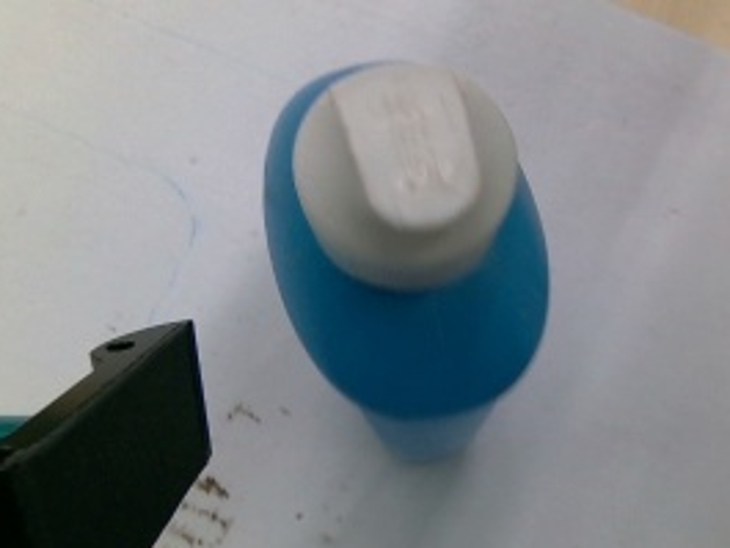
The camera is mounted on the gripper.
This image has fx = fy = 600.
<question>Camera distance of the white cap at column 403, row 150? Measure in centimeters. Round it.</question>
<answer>8 cm, roughly.</answer>
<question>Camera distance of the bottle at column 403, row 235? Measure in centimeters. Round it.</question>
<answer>8 cm, roughly.</answer>
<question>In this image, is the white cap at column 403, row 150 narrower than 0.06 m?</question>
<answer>Yep.</answer>
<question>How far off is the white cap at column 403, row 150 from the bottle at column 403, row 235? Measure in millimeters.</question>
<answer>My estimate is 11 mm.</answer>
